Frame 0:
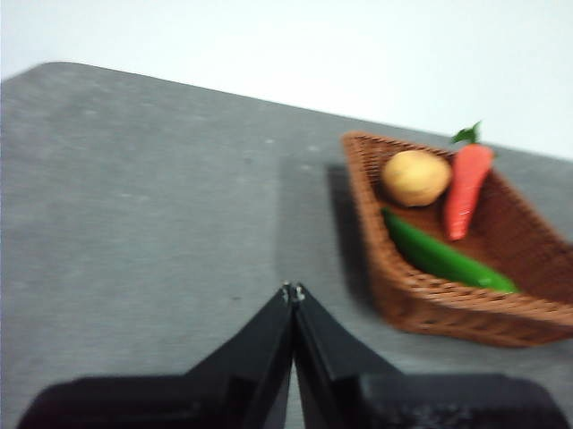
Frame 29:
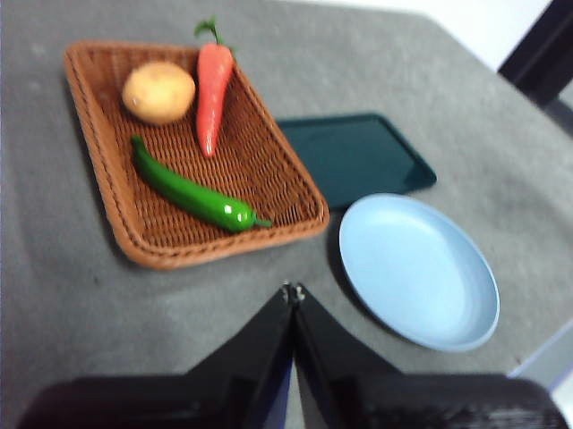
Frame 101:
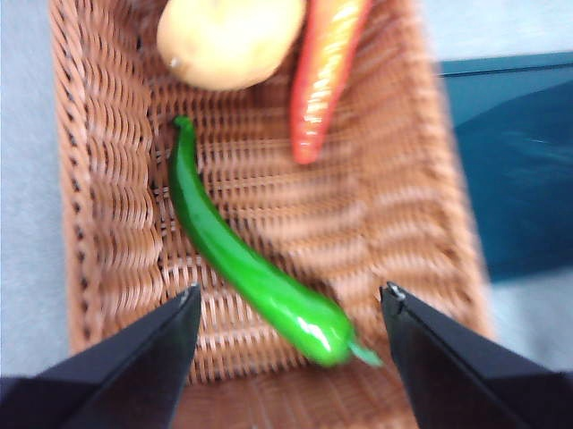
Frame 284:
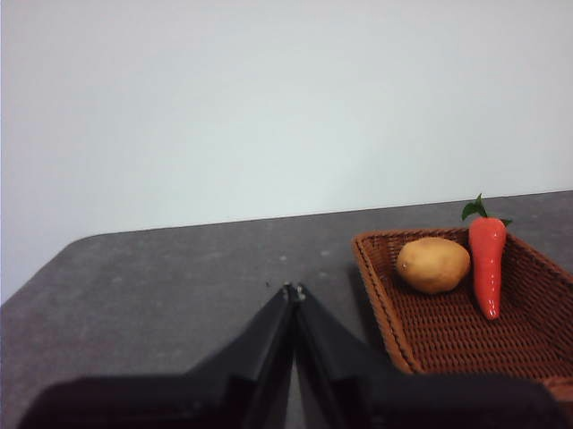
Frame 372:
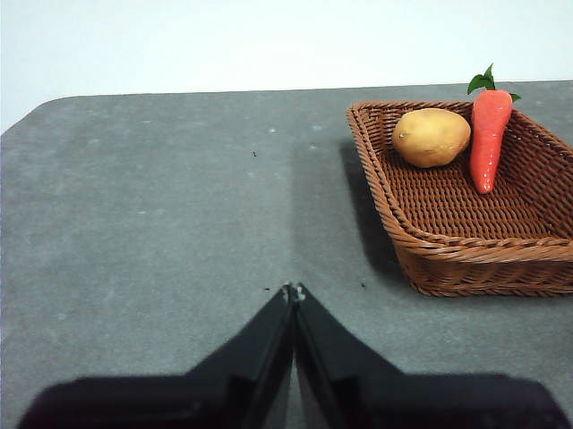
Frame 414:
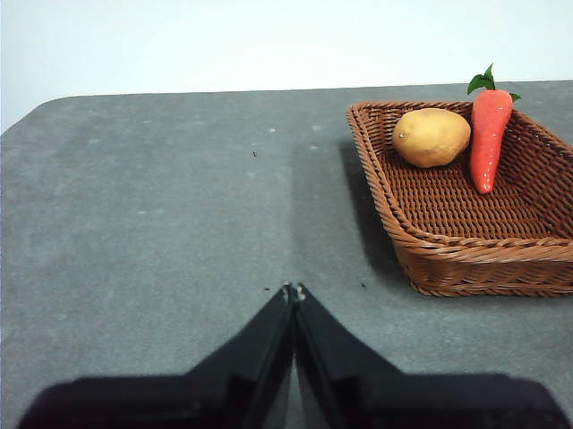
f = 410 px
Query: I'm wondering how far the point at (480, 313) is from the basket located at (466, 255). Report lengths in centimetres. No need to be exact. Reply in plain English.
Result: Around 6 centimetres.
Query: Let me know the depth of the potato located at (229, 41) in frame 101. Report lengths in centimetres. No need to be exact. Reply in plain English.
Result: 23 centimetres or so.
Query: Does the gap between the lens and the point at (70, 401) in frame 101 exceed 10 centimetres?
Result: no
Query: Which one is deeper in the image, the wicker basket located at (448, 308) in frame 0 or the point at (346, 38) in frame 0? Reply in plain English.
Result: The more distant is the point at (346, 38) in frame 0.
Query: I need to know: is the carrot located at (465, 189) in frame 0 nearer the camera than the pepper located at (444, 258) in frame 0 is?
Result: no
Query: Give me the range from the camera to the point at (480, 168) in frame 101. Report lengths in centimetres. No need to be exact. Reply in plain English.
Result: 30 centimetres or so.
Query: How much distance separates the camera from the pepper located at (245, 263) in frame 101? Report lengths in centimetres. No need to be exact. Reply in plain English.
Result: It's about 22 centimetres away.
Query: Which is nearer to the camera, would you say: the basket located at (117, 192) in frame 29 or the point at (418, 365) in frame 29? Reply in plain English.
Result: The basket located at (117, 192) in frame 29 is closest.
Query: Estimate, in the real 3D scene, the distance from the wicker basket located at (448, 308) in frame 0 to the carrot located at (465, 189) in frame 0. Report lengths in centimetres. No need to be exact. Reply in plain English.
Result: They're about 22 centimetres apart.
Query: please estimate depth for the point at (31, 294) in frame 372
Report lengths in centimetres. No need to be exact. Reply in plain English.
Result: About 30 centimetres.
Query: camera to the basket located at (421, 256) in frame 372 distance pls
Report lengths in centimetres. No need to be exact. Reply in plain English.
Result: 27 centimetres from the camera.
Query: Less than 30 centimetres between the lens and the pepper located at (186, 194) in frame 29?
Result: no
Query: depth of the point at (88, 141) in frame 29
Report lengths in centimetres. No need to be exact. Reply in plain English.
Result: Its depth is about 36 centimetres.
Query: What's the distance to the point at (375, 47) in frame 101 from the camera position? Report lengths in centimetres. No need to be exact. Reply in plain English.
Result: 27 centimetres from the camera.
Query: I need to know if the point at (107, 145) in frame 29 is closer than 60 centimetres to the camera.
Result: yes
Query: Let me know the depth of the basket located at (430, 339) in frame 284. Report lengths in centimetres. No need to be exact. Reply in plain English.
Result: Looks like 40 centimetres.
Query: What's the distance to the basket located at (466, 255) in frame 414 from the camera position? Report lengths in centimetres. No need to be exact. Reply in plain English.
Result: I'd say 25 centimetres.
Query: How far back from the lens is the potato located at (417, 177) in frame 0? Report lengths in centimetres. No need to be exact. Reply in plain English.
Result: 44 centimetres from the camera.
